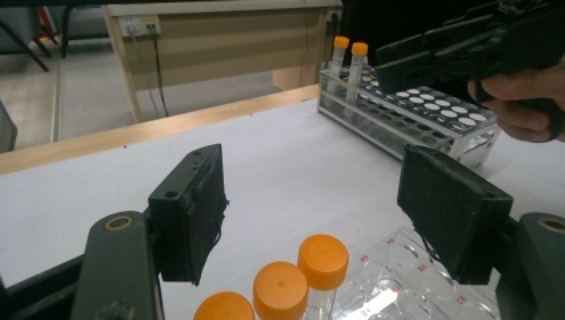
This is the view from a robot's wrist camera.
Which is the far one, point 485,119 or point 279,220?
Between point 279,220 and point 485,119, the one that lies farther from the camera is point 485,119.
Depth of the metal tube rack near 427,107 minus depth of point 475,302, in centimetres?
The difference in camera distance, the metal tube rack near 427,107 minus point 475,302, is 20.4 cm.
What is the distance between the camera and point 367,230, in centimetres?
The camera is separated from point 367,230 by 29.1 cm.
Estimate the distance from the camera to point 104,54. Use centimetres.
The z-distance from the camera to point 104,54 is 325.6 cm.
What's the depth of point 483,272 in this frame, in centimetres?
The z-distance from the camera to point 483,272 is 7.8 cm.
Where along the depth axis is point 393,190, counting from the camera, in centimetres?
The picture puts point 393,190 at a depth of 34.4 cm.
